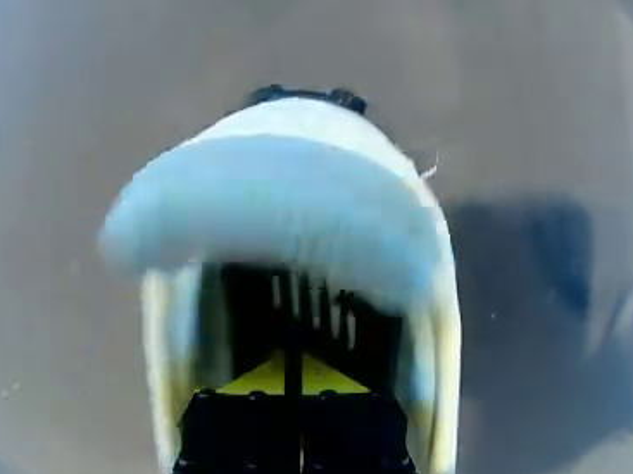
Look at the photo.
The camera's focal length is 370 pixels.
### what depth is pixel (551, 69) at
~0.146m.

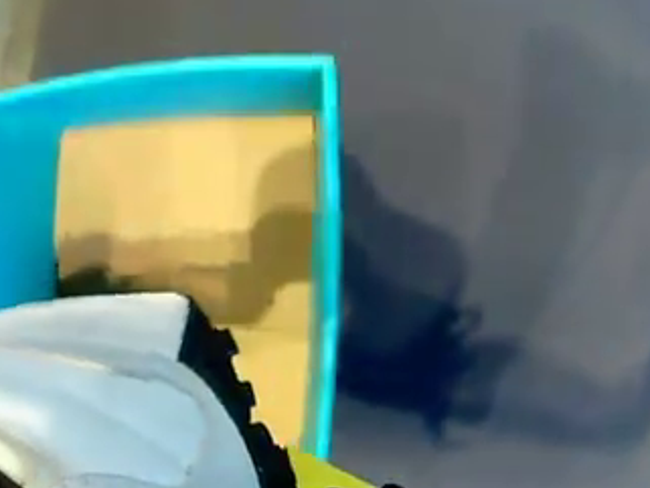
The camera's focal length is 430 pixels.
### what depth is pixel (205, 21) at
~0.409m.

